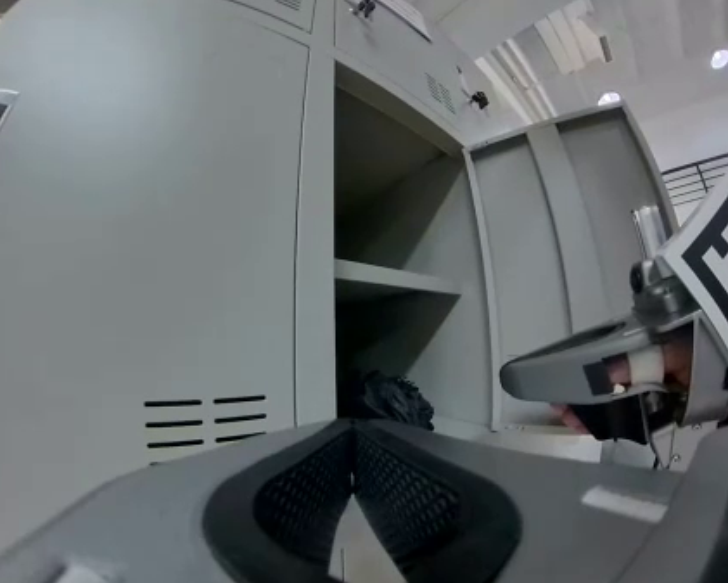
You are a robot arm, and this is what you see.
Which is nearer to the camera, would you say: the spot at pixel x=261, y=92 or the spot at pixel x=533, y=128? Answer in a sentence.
That's the spot at pixel x=261, y=92.

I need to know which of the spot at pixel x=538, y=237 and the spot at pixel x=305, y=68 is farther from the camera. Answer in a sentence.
It's the spot at pixel x=538, y=237.

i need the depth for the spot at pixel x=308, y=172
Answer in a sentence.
The camera is 7.2 in from the spot at pixel x=308, y=172.

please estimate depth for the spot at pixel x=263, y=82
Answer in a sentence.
The camera is 6.7 in from the spot at pixel x=263, y=82.

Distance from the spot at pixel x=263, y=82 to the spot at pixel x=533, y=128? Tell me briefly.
About 14.3 in, straight-line.

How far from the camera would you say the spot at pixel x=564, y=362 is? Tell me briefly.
Estimated at 4.8 in.

